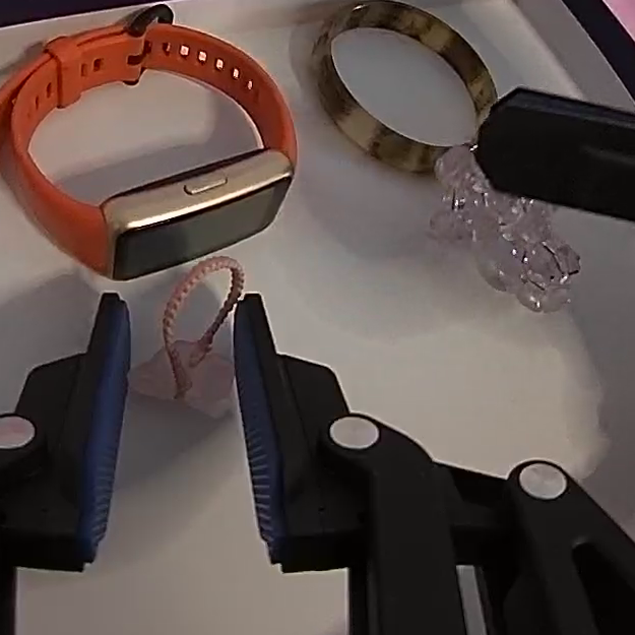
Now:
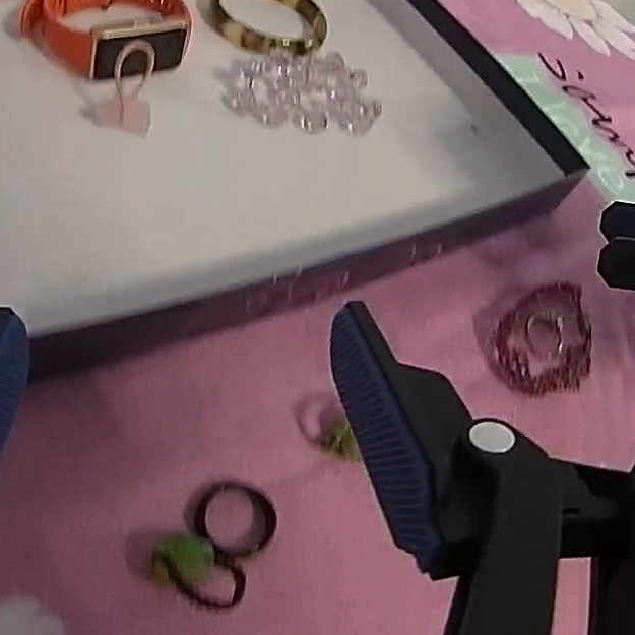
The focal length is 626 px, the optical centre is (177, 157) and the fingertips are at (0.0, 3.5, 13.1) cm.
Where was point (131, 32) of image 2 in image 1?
[183, 205]
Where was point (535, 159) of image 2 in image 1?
out of view
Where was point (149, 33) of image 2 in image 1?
[217, 201]
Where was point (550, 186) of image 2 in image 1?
out of view
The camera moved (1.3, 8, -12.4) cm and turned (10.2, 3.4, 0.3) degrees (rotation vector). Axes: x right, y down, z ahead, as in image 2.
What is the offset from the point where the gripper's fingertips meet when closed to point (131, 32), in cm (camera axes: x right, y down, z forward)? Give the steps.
Match in image 1: (183, 205)
Lens distortion: small
Corrected for the turn = (183, 205) rotated by (-10.2, -3.4, -0.3) degrees = (146, 320)
Parallax in y = 320 − 32 = 288 px
Pixels from centre = 320 − 157 = 163 px
Depth = (focal length × move down − pixels from centre × move ahead) / parallax = (626 × 8 − 163 × (-12.4)) / 288 = (5008 − (-2021.2)) / 288 = 7029.2 / 288 = 24.4 cm
Right of the camera = (x − centre x) × depth / focal length = (131 − 177) × 24.4 / 626 = -1.8 cm
Down from the camera = (y − centre y) × depth / focal length = (32 − 157) × 24.4 / 626 = -4.9 cm
Offset = (right, down, depth) − fingertips = (-1.8, -4.9, 24.4) − (0.0, 3.5, 13.1) = (-1.8, -8.4, 11.3) cm
If I closed now, would that point be between the fingertips? no
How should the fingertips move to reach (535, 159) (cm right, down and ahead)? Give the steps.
Match in image 1: out of view, so can't triangulate
Depth ≈ 26.7 cm
Right of the camera ≈ 17.3 cm
Down from the camera ≈ 0.1 cm
Offset = (right, down, depth) − fingertips = (17.3, 0.1, 26.7) − (0.0, 3.5, 13.1) = (17.3, -3.4, 13.6) cm
If I closed now, would that point be between the fingertips? no
